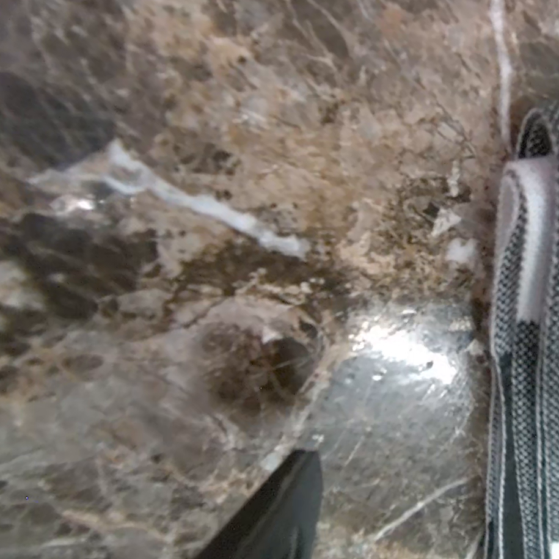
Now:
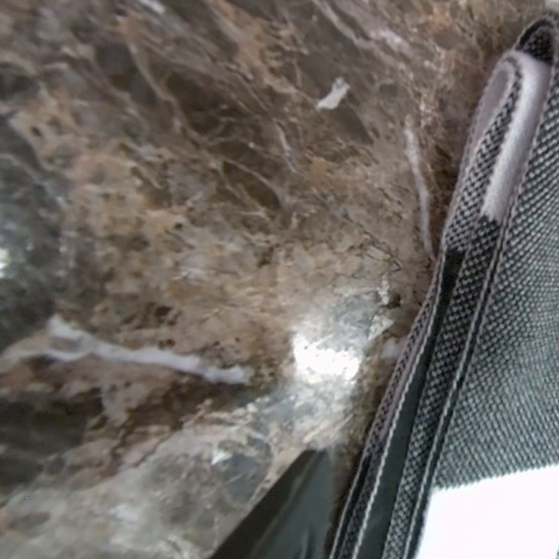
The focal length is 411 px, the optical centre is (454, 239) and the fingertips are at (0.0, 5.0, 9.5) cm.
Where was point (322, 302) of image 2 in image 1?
[387, 179]
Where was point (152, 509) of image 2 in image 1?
[200, 379]
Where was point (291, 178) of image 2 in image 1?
[362, 23]
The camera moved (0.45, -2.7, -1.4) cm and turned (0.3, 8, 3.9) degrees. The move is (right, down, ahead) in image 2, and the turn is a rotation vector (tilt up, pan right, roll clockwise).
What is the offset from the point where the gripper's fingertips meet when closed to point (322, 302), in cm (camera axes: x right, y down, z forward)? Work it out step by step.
Same point in image 1: (387, 179)
Lens distortion: small
Corrected for the turn = (387, 179) rotated by (-0.3, -8, -3.9) degrees = (322, 186)
Disparity in y = 186 − 302 = -116 px
Pixels from centre = 186 − 239 = -53 px
Depth = (focal length × move down − pixels from centre × move ahead) / disparity = (411 × (-2.7) − (-53) × (-1.4)) / (-116) = (-1109.7 − 74.2) / (-116) = -1183.9 / (-116) = 10.2 cm
Right of the camera = (x − centre x) × depth / focal length = (322 − 454) × 10.2 / 411 = -3.3 cm
Down from the camera = (y − centre y) × depth / focal length = (302 − 239) × 10.2 / 411 = 1.6 cm
From the fingertips = (right, down, depth) − fingertips = (-3.3, 1.6, 10.2) − (0.0, 5.0, 9.5) = (-3.3, -3.4, 0.7) cm
Would closing now pinch that exact spot? no
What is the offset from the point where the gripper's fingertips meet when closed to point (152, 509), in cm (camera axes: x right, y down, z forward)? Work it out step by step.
Same point in image 1: (200, 379)
Lens distortion: small
Corrected for the turn = (200, 379) rotated by (-0.3, -8, -3.9) degrees = (124, 417)
Disparity in y = 417 − 509 = -92 px
Pixels from centre = 417 − 239 = 178 px
Depth = (focal length × move down − pixels from centre × move ahead) / disparity = (411 × (-2.7) − 178 × (-1.4)) / (-92) = (-1109.7 − (-249.2)) / (-92) = -860.5 / (-92) = 9.4 cm
Right of the camera ≈ -6.9 cm
Down from the camera ≈ 5.8 cm
From the fingertips = (right, down, depth) − fingertips = (-6.9, 5.8, 9.4) − (0.0, 5.0, 9.5) = (-6.9, 0.8, -0.1) cm
Would closing now pinch that exact spot? no
